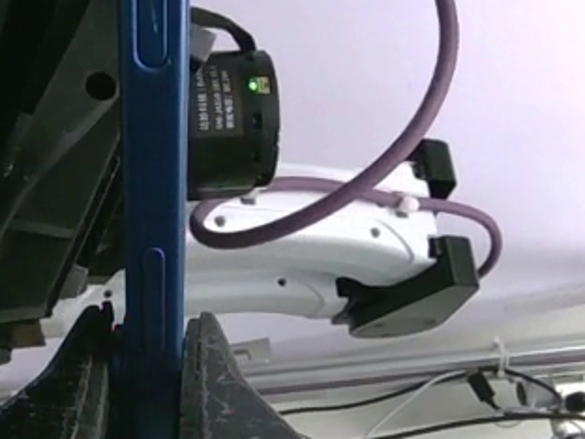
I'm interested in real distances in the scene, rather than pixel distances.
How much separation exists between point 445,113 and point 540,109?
0.337 feet

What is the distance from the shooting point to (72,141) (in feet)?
0.61

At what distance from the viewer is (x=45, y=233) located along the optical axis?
0.20m

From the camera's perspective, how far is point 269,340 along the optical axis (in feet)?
2.92

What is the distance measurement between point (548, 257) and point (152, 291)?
90.3 cm

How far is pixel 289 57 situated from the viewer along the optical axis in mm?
767

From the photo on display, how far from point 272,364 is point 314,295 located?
37.4 cm

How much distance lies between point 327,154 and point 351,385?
244 millimetres

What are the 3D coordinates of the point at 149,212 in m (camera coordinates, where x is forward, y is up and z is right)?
(0.101, 0.001, -0.018)

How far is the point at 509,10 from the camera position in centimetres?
82.1

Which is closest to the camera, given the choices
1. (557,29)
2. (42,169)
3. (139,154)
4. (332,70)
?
(139,154)

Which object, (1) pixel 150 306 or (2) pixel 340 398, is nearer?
(1) pixel 150 306

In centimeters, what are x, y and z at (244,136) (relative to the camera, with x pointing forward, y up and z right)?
(31.9, 3.3, -2.0)

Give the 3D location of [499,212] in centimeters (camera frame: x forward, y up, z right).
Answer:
(91.6, 0.7, 22.2)

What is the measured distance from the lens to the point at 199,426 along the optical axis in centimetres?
8.9

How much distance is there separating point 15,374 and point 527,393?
54.3cm

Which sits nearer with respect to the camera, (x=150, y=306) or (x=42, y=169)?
(x=150, y=306)

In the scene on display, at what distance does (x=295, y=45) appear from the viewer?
76.4cm

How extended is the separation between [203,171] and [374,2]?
48.8 centimetres

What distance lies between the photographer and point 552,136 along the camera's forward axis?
35.03 inches

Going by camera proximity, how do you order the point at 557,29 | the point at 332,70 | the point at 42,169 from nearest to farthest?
the point at 42,169
the point at 332,70
the point at 557,29

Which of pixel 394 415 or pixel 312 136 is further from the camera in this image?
pixel 394 415

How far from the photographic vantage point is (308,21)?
0.76m
